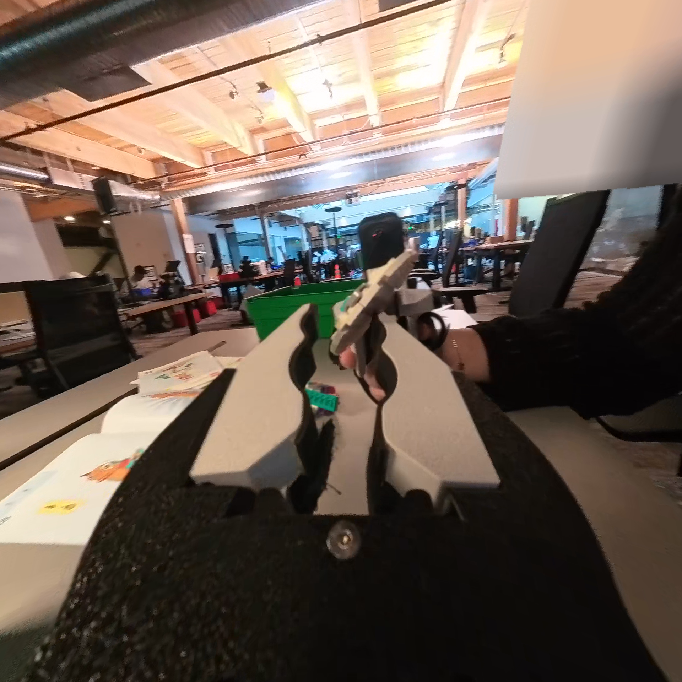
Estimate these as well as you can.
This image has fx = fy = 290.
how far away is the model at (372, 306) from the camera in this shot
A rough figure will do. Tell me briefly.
It's 5 inches away.
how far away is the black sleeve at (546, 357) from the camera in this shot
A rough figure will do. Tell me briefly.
It's 11 inches away.
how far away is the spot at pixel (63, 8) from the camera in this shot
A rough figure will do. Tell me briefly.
It's 78 inches away.
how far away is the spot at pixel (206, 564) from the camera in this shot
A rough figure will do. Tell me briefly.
It's 2 inches away.
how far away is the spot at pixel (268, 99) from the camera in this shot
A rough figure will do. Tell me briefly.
It's 151 inches away.
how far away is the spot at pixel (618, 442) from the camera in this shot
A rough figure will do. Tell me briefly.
It's 42 inches away.
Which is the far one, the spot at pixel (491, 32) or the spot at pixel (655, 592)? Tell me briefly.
The spot at pixel (491, 32) is the farther one.
